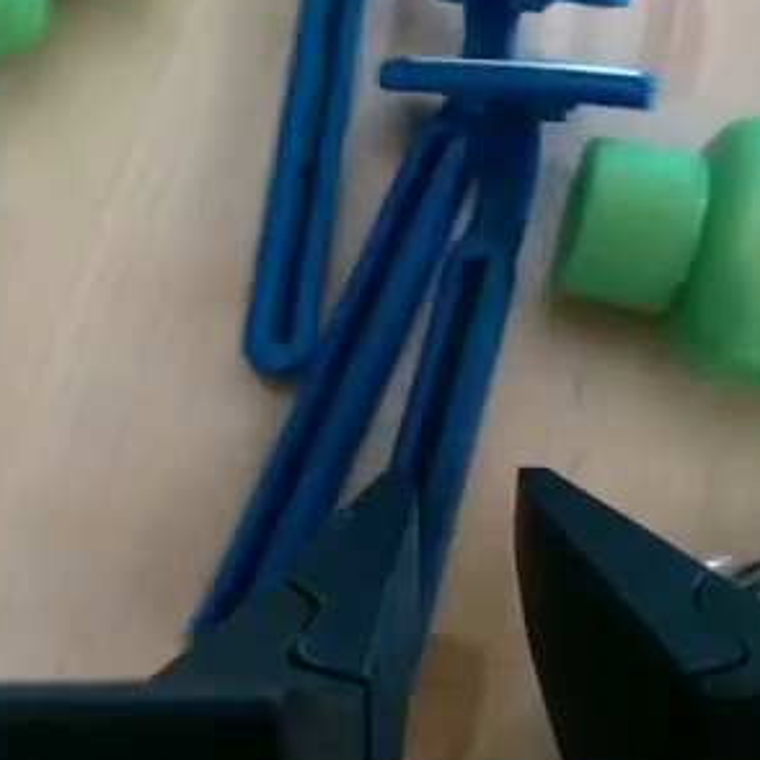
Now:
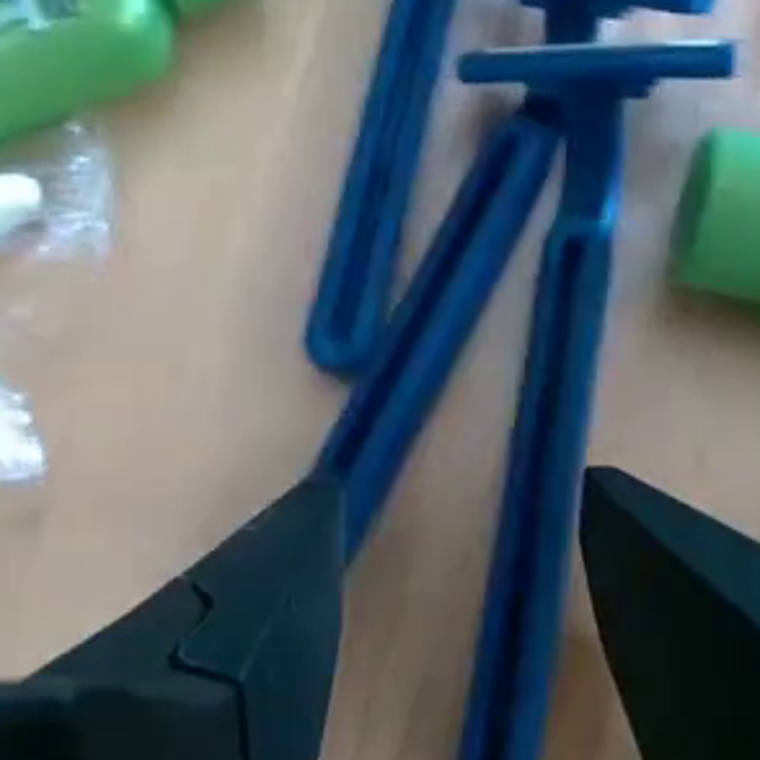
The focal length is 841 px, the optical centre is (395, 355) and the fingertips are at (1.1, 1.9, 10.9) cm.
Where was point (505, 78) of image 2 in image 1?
[427, 88]
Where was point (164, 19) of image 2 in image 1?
out of view
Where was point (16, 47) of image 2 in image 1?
out of view
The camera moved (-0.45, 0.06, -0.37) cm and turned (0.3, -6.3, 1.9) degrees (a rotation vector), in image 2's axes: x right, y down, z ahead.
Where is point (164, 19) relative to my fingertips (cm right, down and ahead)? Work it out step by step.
Same point in image 1: out of view, so can't triangulate
Estimated depth ≈ 13.1 cm
Right of the camera = (x - centre x) × depth / focal length = (164 - 395) × 13.1 / 841 = -3.6 cm
Down from the camera = (y - centre y) × depth / focal length = (19 - 355) × 13.1 / 841 = -5.2 cm
Offset = (right, down, depth) - fingertips = (-3.6, -5.2, 13.1) - (1.1, 1.9, 10.9) = (-4.7, -7.1, 2.2) cm
Between the fingers? no
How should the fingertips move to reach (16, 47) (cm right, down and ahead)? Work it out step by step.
Same point in image 1: out of view, so can't triangulate
Estimated depth ≈ 12.4 cm
Right of the camera = (x - centre x) × depth / focal length = (16 - 395) × 12.4 / 841 = -5.6 cm
Down from the camera = (y - centre y) × depth / focal length = (47 - 355) × 12.4 / 841 = -4.5 cm
Offset = (right, down, depth) - fingertips = (-5.6, -4.5, 12.4) - (1.1, 1.9, 10.9) = (-6.7, -6.4, 1.5) cm
Between the fingers? no
